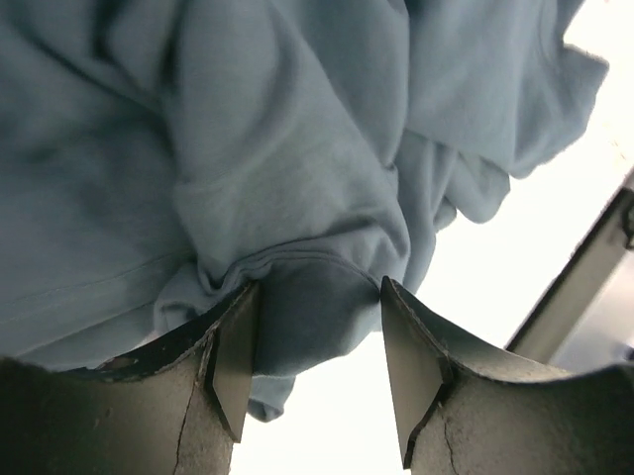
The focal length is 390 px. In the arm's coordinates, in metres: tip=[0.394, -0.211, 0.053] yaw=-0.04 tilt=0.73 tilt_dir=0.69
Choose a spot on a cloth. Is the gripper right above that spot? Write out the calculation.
Cloth: at (196, 147)
Where the gripper would land: (318, 287)
Gap right in the image ≈ -0.038 m
Gap up in the image ≈ 0.058 m
Image right, in the arm's axes = (cos(yaw), sin(yaw)) = (cos(-0.04), sin(-0.04)) = (0.999, -0.040)
Image up, in the arm's axes = (-sin(yaw), cos(yaw)) = (0.040, 0.999)
Move = gap right · image right + gap up · image up = -0.038 · (0.999, -0.040) + 0.058 · (0.040, 0.999) = (-0.036, 0.059) m
Target = tip + move = (0.394, -0.211) + (-0.036, 0.059) = (0.358, -0.152) m
Length of the move = √((-0.036)² + 0.059²) = 0.069 m
Lined up (within 0.02 m)? 0.069 ≥ 0.02, so no
